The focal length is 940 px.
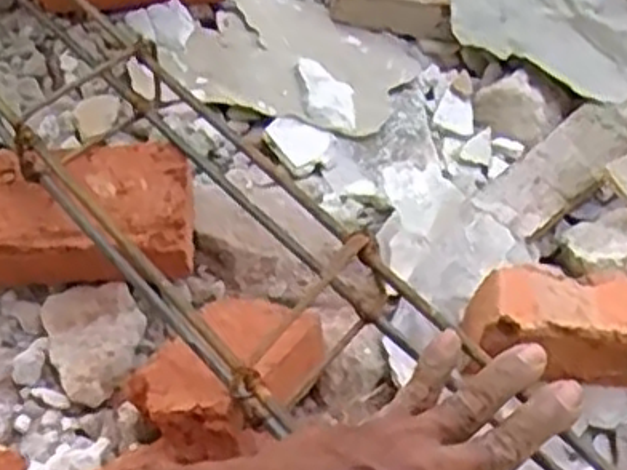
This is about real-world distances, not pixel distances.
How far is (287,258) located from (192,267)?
6.4 cm

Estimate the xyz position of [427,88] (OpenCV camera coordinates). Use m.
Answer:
(0.094, -0.121, 0.777)

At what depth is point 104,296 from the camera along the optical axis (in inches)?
24.05

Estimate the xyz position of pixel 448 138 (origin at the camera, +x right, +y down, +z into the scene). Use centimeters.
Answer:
(10.8, -7.7, 75.5)

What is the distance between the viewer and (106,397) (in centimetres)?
59.1

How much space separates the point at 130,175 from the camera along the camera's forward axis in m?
0.61

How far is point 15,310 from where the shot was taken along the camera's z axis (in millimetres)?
626

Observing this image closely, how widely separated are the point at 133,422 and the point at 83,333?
0.227 feet

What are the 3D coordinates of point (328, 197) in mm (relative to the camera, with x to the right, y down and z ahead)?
(11, -27, 683)

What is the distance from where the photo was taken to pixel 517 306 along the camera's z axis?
55.5cm

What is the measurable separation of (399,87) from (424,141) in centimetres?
5.4

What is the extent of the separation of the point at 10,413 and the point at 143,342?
93 mm

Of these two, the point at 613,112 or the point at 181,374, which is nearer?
the point at 181,374

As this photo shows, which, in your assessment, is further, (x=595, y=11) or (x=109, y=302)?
(x=595, y=11)

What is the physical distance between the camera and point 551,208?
685mm

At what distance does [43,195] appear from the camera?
0.60 meters

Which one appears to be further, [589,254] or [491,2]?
[491,2]

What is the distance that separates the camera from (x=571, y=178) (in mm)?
696

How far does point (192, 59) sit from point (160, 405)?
32.5cm

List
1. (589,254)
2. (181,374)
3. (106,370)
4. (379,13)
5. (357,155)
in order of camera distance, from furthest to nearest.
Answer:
1. (379,13)
2. (357,155)
3. (589,254)
4. (106,370)
5. (181,374)

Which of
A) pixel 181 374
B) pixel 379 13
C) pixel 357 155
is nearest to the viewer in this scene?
pixel 181 374

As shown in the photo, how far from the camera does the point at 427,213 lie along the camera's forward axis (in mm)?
622

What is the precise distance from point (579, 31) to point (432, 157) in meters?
0.16
